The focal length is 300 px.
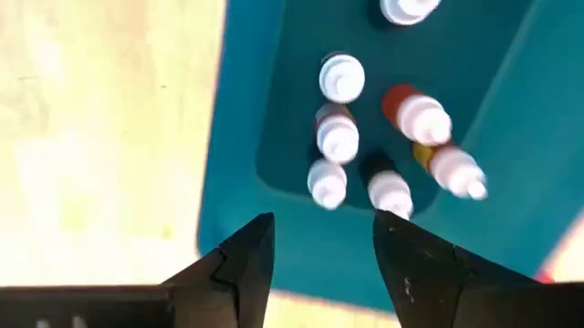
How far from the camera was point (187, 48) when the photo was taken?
0.15 meters

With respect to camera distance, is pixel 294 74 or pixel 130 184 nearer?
pixel 294 74

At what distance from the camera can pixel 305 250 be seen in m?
0.19

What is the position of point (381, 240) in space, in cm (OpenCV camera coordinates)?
(2.8, 2.4, 9.6)

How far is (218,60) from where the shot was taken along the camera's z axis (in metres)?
0.14

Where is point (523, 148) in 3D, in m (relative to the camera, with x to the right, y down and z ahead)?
(0.124, -0.010, 0.158)

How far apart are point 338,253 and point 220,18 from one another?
0.15 meters

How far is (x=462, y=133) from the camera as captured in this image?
6.14 inches

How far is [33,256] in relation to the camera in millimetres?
212

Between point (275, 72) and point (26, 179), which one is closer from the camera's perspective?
point (275, 72)

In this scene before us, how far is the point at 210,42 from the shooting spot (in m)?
0.15

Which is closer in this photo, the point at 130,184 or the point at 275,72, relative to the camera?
the point at 275,72

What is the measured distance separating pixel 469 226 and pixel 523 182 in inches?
1.51

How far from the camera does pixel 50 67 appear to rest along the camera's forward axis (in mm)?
158

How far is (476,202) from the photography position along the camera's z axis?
6.83 inches

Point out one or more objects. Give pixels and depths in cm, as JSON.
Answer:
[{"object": "bottles", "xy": [339, 137], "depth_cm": 12.6}]

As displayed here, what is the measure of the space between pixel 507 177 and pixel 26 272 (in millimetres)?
334

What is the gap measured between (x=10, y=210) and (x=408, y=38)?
26.5cm
